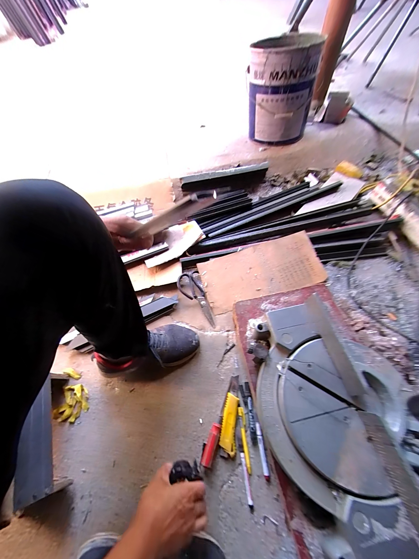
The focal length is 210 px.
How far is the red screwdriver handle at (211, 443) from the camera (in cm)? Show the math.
Edges: (217, 423), (203, 468)
Real span across the line of sight ≈ 11.4 cm
Span in the image = √((217 − 203)² + (468 − 423)²) = 47 px
Depth = focal length × real span / span in the image = 210 × 11.4 / 47 = 50.9 cm
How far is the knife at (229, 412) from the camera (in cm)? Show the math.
Edges: (232, 376), (227, 456)
Real span across the line of sight ≈ 20.5 cm
Span in the image = √((232 − 227)² + (456 − 376)²) = 80 px
Depth = focal length × real span / span in the image = 210 × 20.5 / 80 = 53.8 cm
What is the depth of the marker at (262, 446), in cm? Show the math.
Edges: (256, 419), (268, 481)
Real span across the line of sight ≈ 15.2 cm
Span in the image = √((268 − 256)² + (481 − 419)²) = 63 px
Depth = focal length × real span / span in the image = 210 × 15.2 / 63 = 50.7 cm
